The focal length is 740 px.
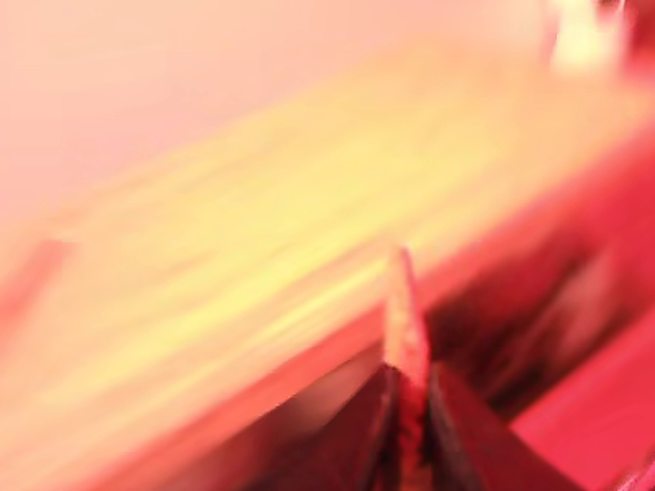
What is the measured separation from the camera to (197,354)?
33.6 centimetres

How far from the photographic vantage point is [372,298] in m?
0.334

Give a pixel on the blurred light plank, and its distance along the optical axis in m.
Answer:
(262, 233), 0.422 m

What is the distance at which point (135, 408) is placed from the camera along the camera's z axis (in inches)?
12.44

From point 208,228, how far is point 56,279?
0.090 meters

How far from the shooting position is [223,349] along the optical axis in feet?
1.098

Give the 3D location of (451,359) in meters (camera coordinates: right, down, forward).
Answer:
(0.070, 0.065, 0.415)

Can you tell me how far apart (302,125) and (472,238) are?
0.814 ft

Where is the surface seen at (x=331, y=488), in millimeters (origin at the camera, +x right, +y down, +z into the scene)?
(1, 29, 90)

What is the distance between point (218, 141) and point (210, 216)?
0.137 meters

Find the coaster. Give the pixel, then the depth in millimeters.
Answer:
[406, 313], 139 millimeters

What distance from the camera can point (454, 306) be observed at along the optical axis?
42.0 cm

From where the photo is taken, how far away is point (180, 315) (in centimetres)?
37.1

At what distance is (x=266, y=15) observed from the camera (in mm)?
692

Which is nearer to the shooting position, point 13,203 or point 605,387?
point 605,387

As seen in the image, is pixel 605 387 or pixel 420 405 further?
pixel 605 387

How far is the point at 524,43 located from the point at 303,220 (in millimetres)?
557

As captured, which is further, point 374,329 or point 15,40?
point 15,40

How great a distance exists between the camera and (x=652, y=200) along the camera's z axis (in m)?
0.588
